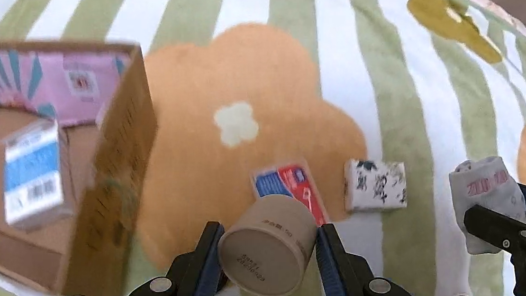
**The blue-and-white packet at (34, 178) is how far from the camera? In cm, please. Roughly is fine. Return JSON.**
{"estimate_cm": 20}

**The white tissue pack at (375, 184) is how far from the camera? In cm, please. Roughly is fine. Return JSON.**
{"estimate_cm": 28}

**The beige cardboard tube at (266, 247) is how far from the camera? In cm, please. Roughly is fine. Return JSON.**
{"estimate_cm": 10}

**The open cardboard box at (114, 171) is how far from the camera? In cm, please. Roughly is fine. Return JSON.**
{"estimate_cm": 18}

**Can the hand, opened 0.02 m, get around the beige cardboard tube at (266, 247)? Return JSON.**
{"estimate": false}

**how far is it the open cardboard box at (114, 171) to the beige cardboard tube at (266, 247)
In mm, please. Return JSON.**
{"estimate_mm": 134}

